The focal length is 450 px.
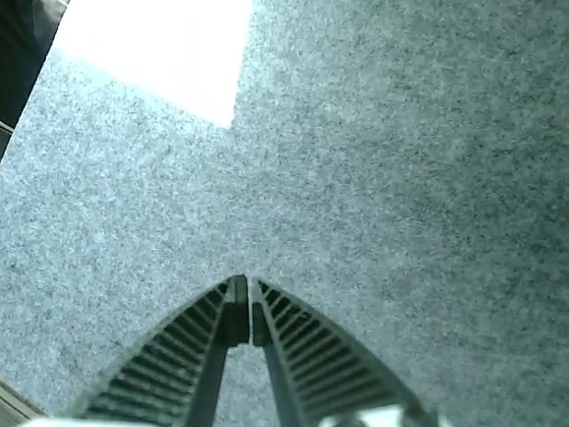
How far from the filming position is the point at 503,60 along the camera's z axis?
0.26m

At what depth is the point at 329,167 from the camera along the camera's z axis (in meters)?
0.27

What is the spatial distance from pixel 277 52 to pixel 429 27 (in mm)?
89

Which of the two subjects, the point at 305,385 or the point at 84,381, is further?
the point at 84,381

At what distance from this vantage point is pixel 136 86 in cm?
28.6

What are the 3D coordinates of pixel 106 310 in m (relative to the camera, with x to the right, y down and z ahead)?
(-0.115, 0.063, 0.286)

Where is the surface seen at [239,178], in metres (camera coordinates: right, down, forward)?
(-0.028, -0.022, 0.276)

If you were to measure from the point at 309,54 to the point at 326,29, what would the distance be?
0.059 feet

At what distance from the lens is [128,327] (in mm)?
284

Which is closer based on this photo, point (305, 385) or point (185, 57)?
point (305, 385)

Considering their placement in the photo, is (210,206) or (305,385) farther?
(210,206)

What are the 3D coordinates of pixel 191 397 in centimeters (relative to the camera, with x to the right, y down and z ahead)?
(-1.8, 3.5, 8.4)

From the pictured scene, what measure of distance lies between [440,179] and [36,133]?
0.26 m

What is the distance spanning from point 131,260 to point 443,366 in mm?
199

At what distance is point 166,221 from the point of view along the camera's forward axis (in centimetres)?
28.3

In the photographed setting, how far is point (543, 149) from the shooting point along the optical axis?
0.25 metres

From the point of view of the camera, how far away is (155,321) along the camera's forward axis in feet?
0.93

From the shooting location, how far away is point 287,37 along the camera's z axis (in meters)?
0.27

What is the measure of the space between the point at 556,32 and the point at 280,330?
24.4 cm

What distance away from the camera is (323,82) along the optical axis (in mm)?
269

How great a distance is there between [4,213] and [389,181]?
25.4 centimetres
